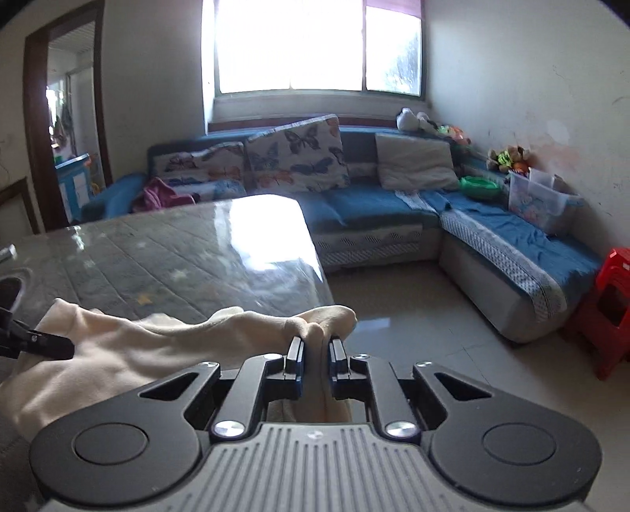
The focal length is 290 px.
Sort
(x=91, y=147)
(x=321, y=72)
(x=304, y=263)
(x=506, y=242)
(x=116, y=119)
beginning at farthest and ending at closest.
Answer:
(x=91, y=147) > (x=321, y=72) > (x=116, y=119) > (x=506, y=242) > (x=304, y=263)

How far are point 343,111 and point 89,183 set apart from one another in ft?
9.644

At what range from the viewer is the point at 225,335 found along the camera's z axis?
0.177 metres

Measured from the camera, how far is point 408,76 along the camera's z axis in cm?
229.5

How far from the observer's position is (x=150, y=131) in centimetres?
157.1

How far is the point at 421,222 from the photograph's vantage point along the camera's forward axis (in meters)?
1.424

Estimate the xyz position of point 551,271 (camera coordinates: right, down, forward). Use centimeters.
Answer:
(94.2, -0.7, 88.4)

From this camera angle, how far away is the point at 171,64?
4.516ft

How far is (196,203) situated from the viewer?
4.690 feet

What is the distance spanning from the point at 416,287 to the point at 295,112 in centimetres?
180.3

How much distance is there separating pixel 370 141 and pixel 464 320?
1.286 meters

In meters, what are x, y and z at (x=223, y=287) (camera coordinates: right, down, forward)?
(-0.103, 0.016, 0.320)

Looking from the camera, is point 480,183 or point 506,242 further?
point 480,183

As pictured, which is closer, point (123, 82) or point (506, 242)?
point (506, 242)

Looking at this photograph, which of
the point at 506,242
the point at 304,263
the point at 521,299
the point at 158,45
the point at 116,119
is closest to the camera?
the point at 304,263

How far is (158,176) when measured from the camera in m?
1.541

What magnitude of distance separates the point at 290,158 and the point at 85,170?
8.584 feet

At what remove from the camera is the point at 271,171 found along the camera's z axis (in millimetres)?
1666

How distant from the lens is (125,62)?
4.121ft

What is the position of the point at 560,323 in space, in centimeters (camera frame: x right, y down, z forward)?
(111.9, 22.7, 96.3)

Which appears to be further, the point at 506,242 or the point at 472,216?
the point at 472,216

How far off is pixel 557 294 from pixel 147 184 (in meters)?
2.166

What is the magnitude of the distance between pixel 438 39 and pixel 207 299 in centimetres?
298.4
